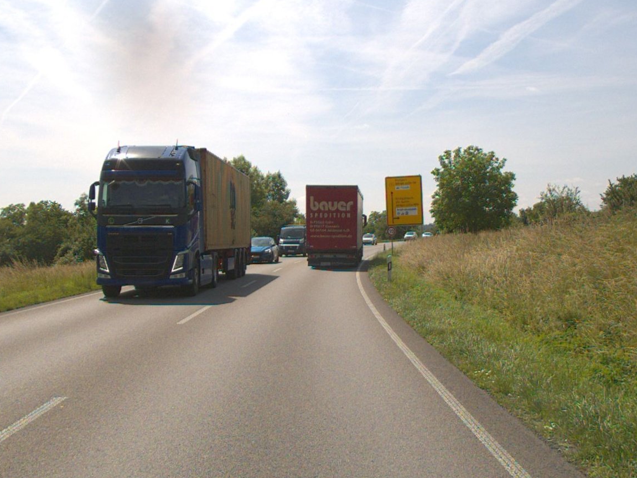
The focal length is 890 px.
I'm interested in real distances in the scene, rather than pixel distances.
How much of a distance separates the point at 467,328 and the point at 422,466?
8.12m

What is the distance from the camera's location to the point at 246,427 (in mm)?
7324

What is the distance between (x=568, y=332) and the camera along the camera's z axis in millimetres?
12957

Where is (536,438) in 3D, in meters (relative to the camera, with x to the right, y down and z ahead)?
(1.67, 1.46, 6.88)

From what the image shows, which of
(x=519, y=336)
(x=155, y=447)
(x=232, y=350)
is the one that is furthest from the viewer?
(x=519, y=336)

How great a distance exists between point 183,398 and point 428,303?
37.4 ft

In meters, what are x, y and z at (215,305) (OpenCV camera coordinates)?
(-2.34, 1.43, 20.16)

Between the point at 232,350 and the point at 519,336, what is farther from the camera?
the point at 519,336

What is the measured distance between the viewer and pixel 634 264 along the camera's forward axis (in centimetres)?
1325

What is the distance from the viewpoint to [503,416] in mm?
7804

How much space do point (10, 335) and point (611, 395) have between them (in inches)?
385

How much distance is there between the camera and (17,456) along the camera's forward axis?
6.22 m

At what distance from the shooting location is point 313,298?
2294 centimetres

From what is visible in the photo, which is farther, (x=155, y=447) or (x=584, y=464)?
(x=155, y=447)

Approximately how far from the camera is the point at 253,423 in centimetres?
748

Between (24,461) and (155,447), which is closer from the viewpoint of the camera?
(24,461)

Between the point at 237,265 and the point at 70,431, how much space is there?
88.3ft

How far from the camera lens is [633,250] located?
13.4 metres

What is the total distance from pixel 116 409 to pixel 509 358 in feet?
16.3

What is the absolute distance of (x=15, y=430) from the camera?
23.4 ft

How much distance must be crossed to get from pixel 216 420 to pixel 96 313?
11.5 meters

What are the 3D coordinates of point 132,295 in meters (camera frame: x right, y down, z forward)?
(-5.05, 1.45, 24.20)

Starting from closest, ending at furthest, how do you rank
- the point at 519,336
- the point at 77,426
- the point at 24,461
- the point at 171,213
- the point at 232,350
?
1. the point at 24,461
2. the point at 77,426
3. the point at 232,350
4. the point at 519,336
5. the point at 171,213
